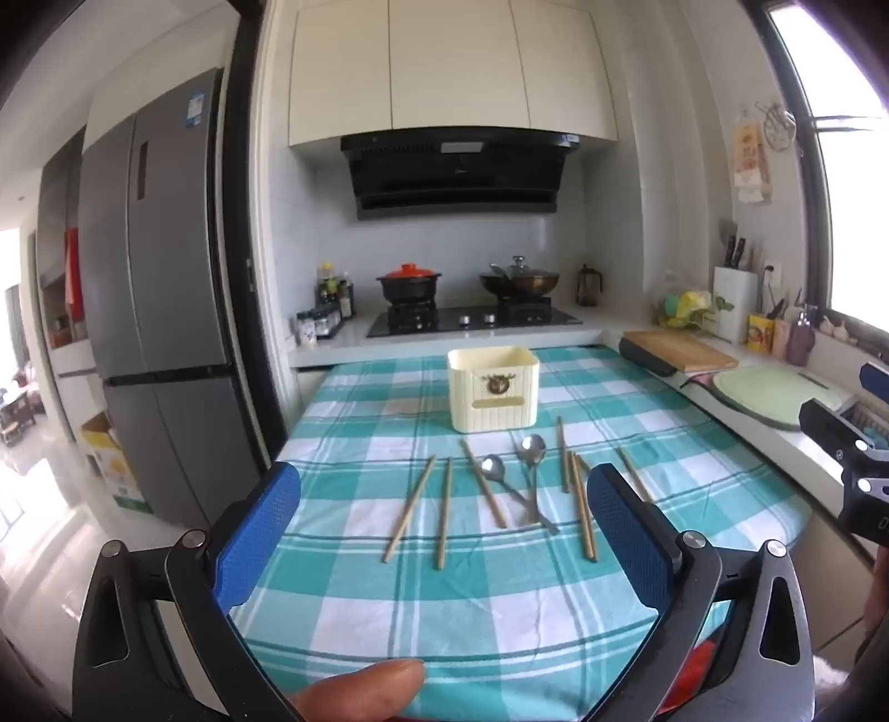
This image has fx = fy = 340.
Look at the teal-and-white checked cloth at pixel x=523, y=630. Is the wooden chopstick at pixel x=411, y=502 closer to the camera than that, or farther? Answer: Farther.
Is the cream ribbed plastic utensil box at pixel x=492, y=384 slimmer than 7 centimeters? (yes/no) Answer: No.
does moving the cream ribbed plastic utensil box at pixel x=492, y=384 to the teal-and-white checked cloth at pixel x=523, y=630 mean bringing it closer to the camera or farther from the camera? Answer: Closer.
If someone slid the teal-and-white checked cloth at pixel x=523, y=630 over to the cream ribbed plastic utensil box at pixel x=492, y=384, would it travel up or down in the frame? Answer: Up.
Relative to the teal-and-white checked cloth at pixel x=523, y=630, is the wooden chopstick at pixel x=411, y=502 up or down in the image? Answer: Up.
